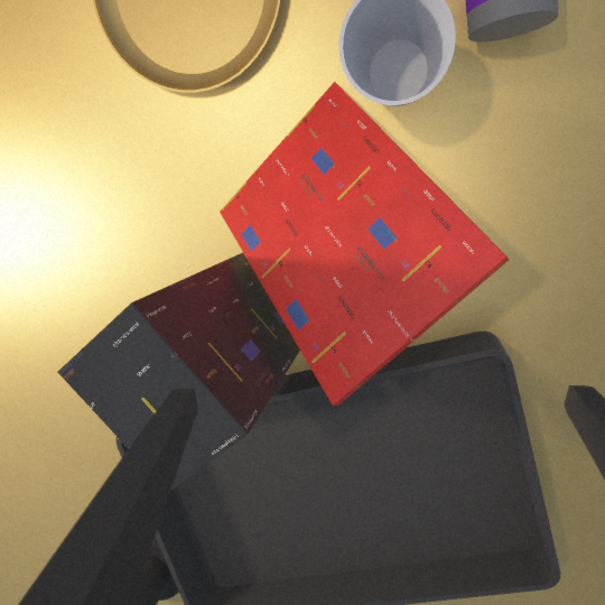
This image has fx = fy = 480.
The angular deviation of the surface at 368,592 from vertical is 0 degrees.
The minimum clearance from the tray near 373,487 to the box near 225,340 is 13 millimetres.
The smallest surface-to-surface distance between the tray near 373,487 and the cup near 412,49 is 214 millimetres.
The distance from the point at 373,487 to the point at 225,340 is 283 millimetres.
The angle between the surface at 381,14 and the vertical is 8 degrees.
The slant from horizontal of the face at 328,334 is 35 degrees.
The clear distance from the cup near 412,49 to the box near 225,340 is 177 millimetres.
